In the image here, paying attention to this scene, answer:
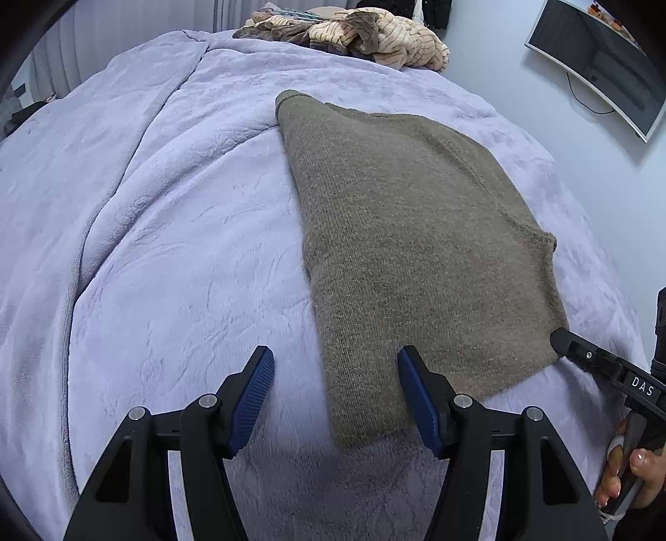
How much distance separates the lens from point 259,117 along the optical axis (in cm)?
22.4

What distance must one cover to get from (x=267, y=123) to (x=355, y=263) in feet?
0.688

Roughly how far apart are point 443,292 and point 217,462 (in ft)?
0.397

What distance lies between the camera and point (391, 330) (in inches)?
4.38

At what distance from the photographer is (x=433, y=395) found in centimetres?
7.7

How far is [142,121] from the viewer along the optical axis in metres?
0.213

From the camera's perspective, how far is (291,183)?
0.198 m

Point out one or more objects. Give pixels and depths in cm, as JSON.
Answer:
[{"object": "bed", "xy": [187, 249], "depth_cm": 15.1}]

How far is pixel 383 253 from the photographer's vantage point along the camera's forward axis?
12.2 cm

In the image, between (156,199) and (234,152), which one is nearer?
(156,199)

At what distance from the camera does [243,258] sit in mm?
155

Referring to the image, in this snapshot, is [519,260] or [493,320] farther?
[519,260]

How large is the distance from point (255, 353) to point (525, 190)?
34.0cm

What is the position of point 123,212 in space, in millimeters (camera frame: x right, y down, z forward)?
(-174, -58, 151)

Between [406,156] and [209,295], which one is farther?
[406,156]

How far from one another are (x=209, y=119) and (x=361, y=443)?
32.5 centimetres

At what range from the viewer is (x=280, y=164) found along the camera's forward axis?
0.207 meters

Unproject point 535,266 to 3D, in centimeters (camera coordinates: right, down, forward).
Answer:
(16.1, -1.3, 16.0)
